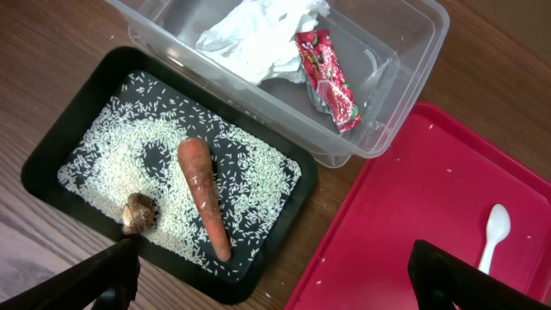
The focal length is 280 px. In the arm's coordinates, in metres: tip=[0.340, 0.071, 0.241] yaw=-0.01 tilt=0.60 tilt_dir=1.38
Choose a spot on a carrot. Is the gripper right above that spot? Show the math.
Carrot: at (194, 155)
Where the gripper would land: (249, 210)
Error right in the picture: about -0.064 m
Error up in the picture: about 0.061 m
Picture right, in the arm's axes = (cos(yaw), sin(yaw)) = (cos(-0.01), sin(-0.01)) = (1.000, -0.010)
Picture up, in the arm's axes = (-sin(yaw), cos(yaw)) = (0.010, 1.000)
Move = error right * picture right + error up * picture up = -0.064 * (1.000, -0.010) + 0.061 * (0.010, 1.000) = (-0.063, 0.062) m
New position = tip + move = (0.340, 0.071) + (-0.063, 0.062) = (0.277, 0.133) m
Distance to move = sqrt((-0.063)^2 + 0.062^2) = 0.088 m
Lined up (within 0.02 m)? 0.088 >= 0.02, so no
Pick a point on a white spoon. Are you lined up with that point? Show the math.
White spoon: at (498, 226)
Where the gripper would land: (249, 210)
Error right in the picture: about 0.331 m
Error up in the picture: about -0.020 m
Picture right, in the arm's axes = (cos(yaw), sin(yaw)) = (cos(-0.01), sin(-0.01)) = (1.000, -0.010)
Picture up, in the arm's axes = (-sin(yaw), cos(yaw)) = (0.010, 1.000)
Move = error right * picture right + error up * picture up = 0.331 * (1.000, -0.010) + (-0.020) * (0.010, 1.000) = (0.331, -0.023) m
New position = tip + move = (0.340, 0.071) + (0.331, -0.023) = (0.671, 0.048) m
Distance to move = sqrt(0.331^2 + (-0.023)^2) = 0.332 m
Lined up (within 0.02 m)? 0.332 >= 0.02, so no
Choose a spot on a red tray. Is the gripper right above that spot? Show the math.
Red tray: at (427, 190)
Where the gripper would land: (249, 210)
Error right in the picture: about 0.236 m
Error up in the picture: about 0.027 m
Picture right, in the arm's axes = (cos(yaw), sin(yaw)) = (cos(-0.01), sin(-0.01)) = (1.000, -0.010)
Picture up, in the arm's axes = (-sin(yaw), cos(yaw)) = (0.010, 1.000)
Move = error right * picture right + error up * picture up = 0.236 * (1.000, -0.010) + 0.027 * (0.010, 1.000) = (0.236, 0.025) m
New position = tip + move = (0.340, 0.071) + (0.236, 0.025) = (0.576, 0.096) m
Distance to move = sqrt(0.236^2 + 0.025^2) = 0.237 m
Lined up (within 0.02 m)? 0.237 >= 0.02, so no
